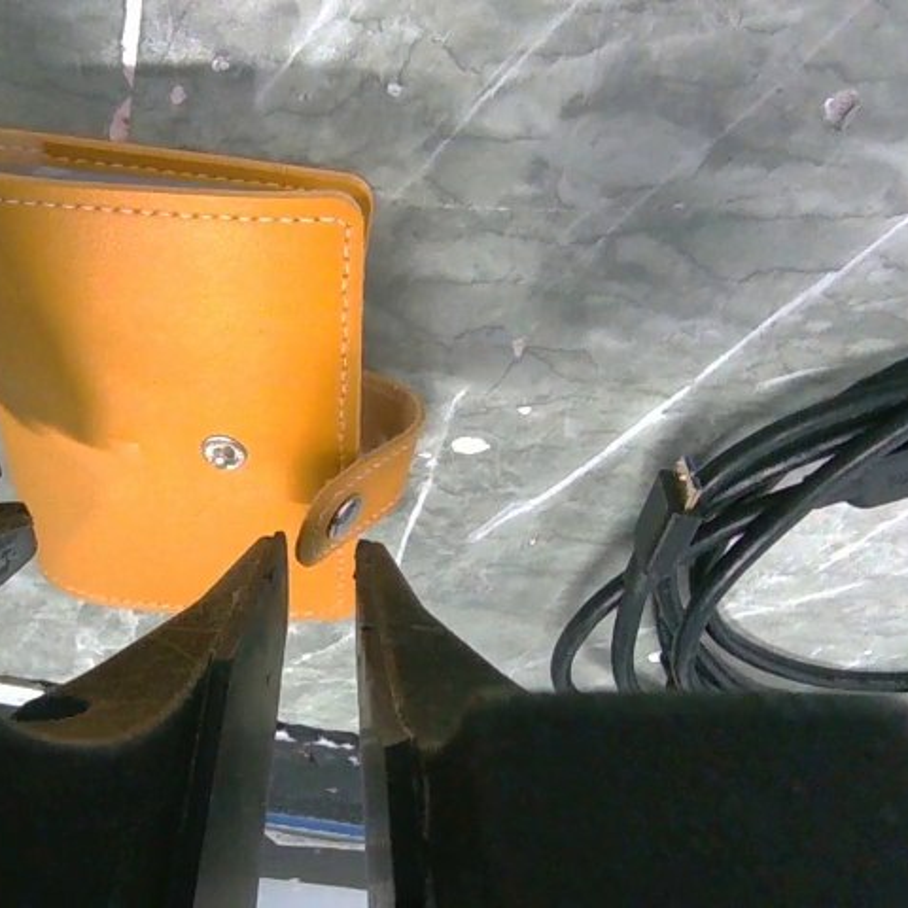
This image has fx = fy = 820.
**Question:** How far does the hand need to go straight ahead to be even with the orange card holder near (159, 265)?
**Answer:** ~2.3 centimetres.

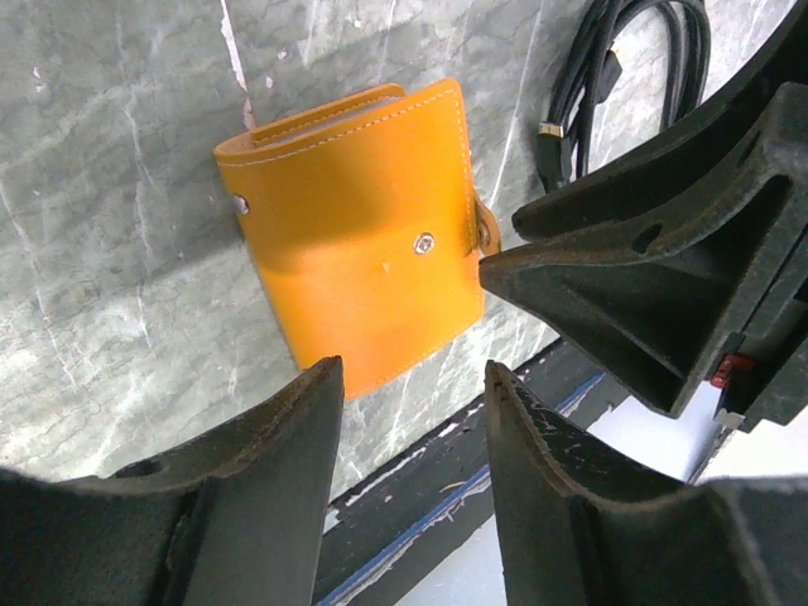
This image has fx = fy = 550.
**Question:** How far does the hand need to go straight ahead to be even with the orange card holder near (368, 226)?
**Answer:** ~5.0 centimetres.

